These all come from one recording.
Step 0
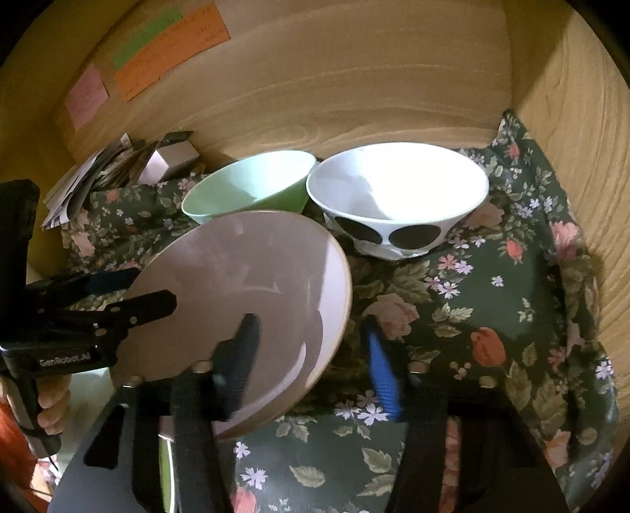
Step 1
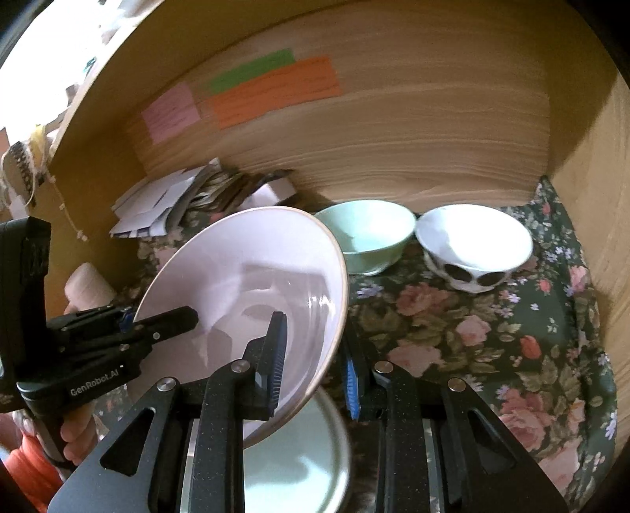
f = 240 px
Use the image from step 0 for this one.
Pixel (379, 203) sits 22.3 centimetres from the camera.
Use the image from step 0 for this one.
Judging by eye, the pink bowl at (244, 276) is 18.0 centimetres from the camera.
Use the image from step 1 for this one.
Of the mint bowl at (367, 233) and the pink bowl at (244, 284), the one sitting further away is the mint bowl.
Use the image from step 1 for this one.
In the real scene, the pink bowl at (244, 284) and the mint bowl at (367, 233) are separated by 22.7 centimetres, point to point.
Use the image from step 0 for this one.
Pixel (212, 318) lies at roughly 17.0 centimetres from the camera.
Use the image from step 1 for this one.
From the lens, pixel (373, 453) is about 14.0 centimetres away.
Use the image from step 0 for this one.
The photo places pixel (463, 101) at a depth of 19.1 centimetres.
